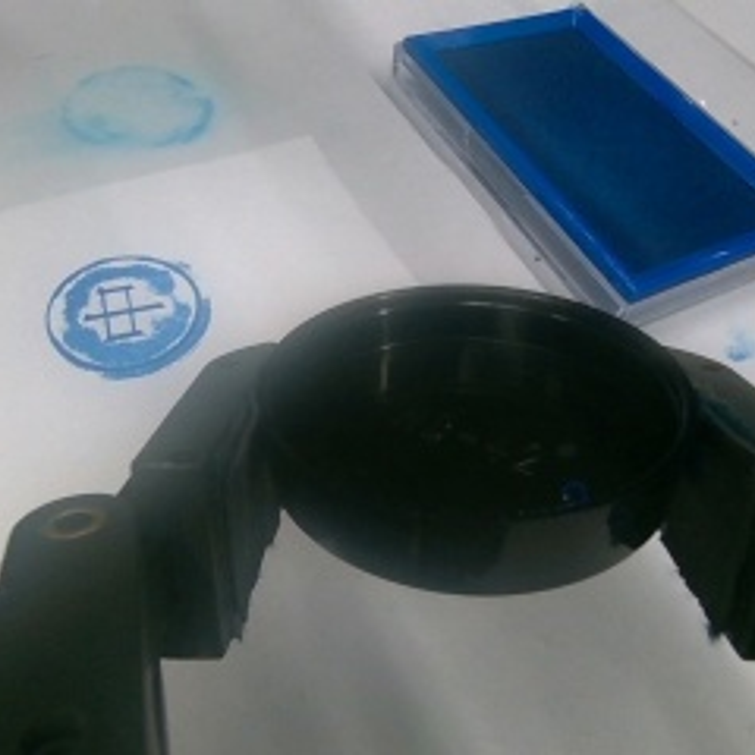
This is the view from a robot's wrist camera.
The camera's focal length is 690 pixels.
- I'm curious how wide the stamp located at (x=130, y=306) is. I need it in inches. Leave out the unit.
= 1.6
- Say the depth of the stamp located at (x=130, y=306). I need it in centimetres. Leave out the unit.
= 18.6
